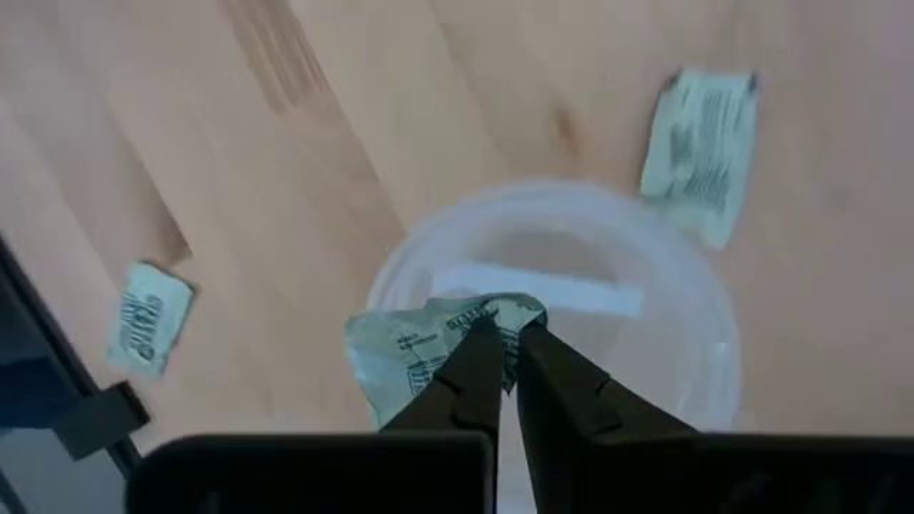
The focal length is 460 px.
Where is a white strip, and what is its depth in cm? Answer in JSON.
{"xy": [581, 294], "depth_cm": 17.5}
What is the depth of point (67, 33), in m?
0.19
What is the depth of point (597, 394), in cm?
6.9
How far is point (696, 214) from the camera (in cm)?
16.0
